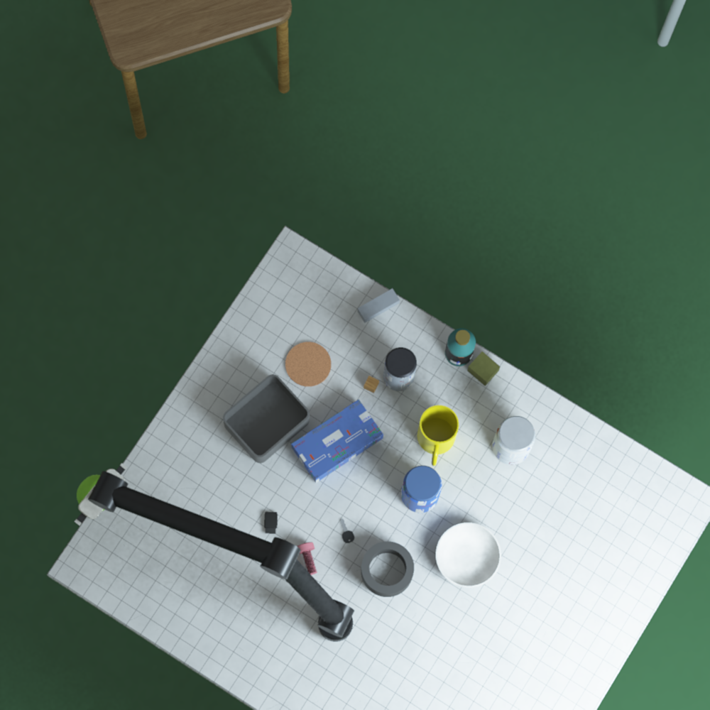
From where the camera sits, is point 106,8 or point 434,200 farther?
point 434,200

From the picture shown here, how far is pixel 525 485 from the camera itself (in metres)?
4.356

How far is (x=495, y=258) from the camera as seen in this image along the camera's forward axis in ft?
16.879

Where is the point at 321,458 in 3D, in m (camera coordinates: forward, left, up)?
(4.322, 0.069, -0.215)

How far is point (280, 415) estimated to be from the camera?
172.49 inches

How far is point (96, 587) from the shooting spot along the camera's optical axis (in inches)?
168.55

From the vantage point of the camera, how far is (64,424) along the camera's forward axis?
5.011 metres

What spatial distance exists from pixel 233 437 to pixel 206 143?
1.104 metres

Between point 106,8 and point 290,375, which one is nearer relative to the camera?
point 290,375

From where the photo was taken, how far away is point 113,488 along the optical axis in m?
3.859

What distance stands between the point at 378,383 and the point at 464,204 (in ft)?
3.008

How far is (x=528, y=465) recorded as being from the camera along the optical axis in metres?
4.368

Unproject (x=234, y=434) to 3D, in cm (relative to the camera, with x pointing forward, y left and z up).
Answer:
(432.5, 25.1, -16.7)

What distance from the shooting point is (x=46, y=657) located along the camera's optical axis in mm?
4865

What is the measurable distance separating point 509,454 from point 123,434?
1.149m

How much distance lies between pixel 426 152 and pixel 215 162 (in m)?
0.530

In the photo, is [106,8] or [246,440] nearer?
[246,440]
